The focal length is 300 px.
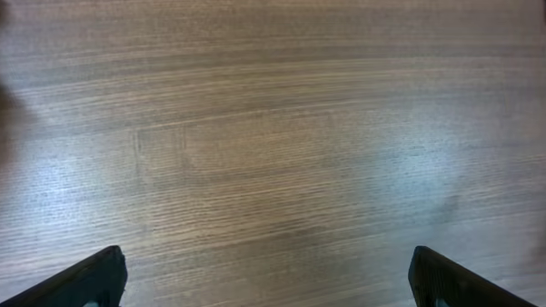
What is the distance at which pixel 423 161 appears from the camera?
0.959ft

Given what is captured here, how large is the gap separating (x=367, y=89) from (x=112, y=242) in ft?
0.85

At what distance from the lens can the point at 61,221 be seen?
0.720ft

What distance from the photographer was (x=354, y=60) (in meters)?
0.29

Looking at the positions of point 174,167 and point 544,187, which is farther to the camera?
point 544,187

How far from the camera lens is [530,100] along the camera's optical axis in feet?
1.08

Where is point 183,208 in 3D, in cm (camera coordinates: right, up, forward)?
(-7.3, -4.5, 23.9)

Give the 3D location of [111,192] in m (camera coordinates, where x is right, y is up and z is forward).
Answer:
(-0.127, -0.030, 0.229)

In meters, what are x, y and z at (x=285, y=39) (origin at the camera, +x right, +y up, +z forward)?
(0.012, 0.106, 0.275)

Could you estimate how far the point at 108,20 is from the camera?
0.24 meters

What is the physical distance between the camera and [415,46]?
0.30 m

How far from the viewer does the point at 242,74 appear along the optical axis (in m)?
0.26

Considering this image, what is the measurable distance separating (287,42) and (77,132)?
0.19 metres

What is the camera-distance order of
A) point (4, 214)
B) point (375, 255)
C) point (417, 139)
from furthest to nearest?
point (417, 139)
point (375, 255)
point (4, 214)

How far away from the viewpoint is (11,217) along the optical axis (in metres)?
0.21

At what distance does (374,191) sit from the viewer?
27.7 centimetres

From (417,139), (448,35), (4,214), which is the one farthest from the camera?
(448,35)

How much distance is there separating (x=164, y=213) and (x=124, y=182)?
4.1 cm

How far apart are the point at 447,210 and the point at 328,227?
12.7 centimetres

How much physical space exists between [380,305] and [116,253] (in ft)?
0.83

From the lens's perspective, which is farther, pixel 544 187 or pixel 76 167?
pixel 544 187

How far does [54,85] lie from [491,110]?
1.368ft

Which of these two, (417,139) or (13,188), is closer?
(13,188)
